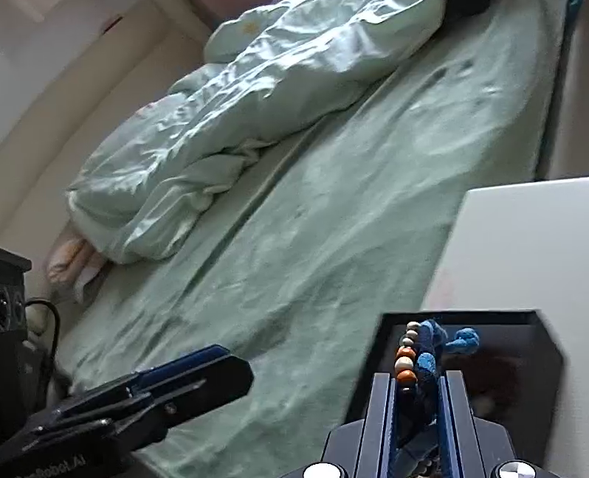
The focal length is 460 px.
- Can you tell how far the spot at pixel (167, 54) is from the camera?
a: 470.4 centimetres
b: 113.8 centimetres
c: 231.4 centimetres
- c: 231.4 centimetres
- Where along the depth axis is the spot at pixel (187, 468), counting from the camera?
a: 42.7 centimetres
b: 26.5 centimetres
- a: 42.7 centimetres
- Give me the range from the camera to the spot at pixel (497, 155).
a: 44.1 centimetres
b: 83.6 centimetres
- a: 44.1 centimetres
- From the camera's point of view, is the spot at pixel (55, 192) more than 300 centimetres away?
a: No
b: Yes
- a: No
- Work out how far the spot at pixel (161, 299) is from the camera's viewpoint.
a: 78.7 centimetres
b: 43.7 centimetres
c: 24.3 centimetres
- a: 78.7 centimetres
